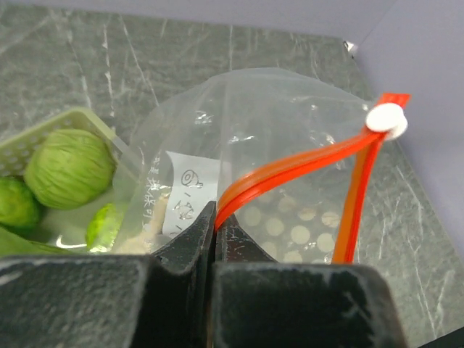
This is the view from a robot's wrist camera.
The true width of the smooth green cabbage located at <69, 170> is 3.8 inches.
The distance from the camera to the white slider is 5.1 inches.
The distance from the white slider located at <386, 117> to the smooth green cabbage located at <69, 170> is 12.0 inches.
